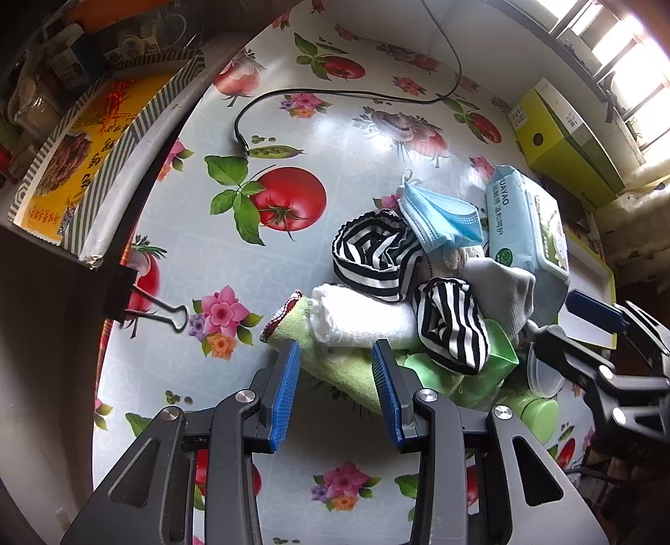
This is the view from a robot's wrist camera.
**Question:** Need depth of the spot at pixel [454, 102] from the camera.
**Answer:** around 12 in

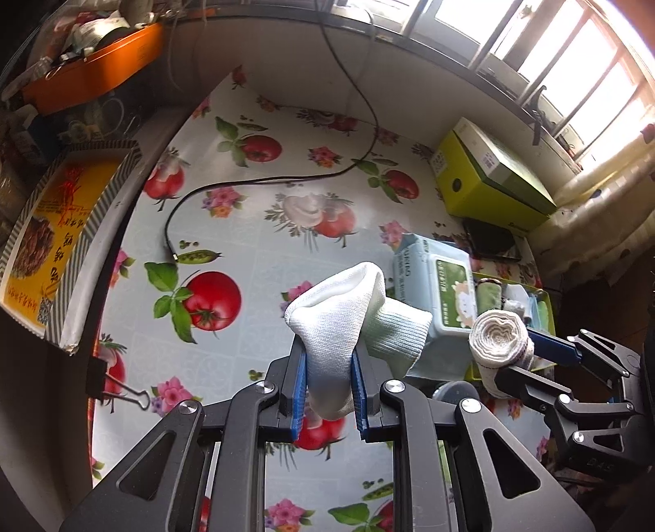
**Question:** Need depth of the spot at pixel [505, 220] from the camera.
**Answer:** around 16 in

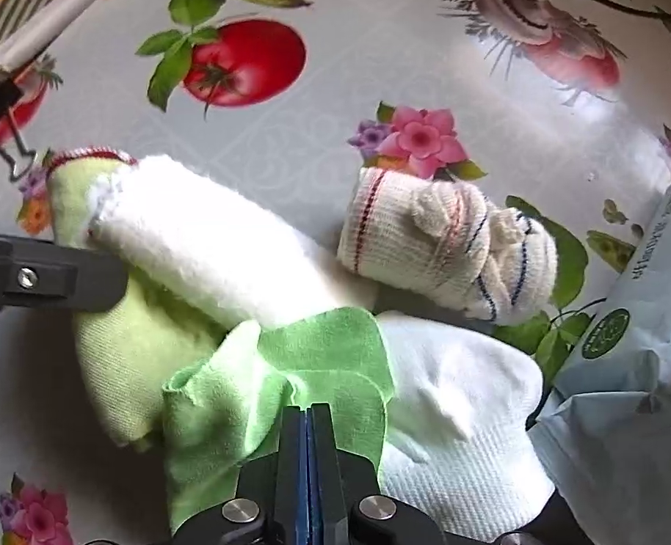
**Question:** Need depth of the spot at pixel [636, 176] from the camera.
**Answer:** around 8 in

